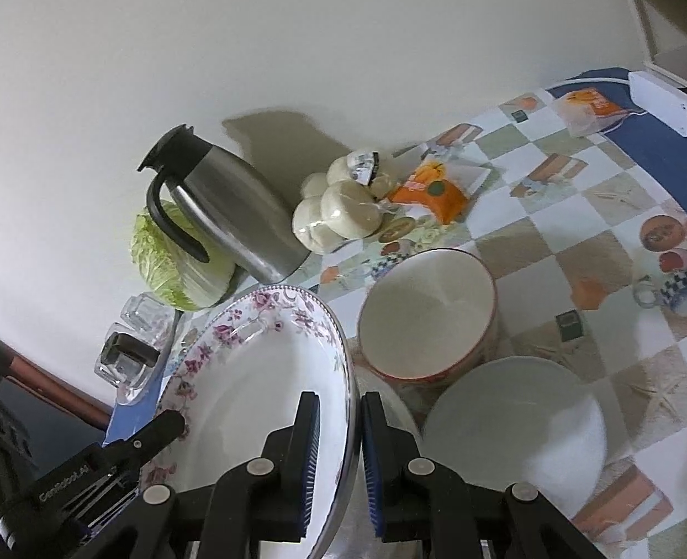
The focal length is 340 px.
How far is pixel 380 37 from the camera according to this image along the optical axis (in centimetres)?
39.1

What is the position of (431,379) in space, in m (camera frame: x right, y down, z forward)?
(0.058, 0.065, 0.211)

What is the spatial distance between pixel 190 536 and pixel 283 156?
54.2cm

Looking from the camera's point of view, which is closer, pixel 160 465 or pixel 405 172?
pixel 160 465

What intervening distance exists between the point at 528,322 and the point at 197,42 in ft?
1.797

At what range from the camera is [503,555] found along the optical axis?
0.168ft

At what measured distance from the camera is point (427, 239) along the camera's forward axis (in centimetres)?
37.6

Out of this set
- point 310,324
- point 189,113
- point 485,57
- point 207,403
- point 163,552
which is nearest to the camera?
point 163,552

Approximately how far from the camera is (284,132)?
0.498m

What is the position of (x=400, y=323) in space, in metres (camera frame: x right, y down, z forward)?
(0.051, 0.039, 0.296)

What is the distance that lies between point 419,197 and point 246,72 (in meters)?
0.316

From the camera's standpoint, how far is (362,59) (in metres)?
0.416

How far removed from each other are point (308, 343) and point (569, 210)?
0.932 ft

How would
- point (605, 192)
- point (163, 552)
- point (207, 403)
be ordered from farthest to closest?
point (605, 192)
point (207, 403)
point (163, 552)

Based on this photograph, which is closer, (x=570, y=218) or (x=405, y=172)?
(x=570, y=218)

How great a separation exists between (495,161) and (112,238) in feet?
2.434

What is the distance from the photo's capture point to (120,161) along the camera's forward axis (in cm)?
50.3

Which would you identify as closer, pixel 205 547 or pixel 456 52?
pixel 205 547

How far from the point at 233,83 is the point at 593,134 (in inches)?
19.67

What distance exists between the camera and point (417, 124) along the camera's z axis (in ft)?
1.588

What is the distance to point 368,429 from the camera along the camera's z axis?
0.095 meters

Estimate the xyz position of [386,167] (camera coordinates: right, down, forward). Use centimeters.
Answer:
(5.8, -15.1, 44.0)

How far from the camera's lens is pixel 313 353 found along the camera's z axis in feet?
0.569
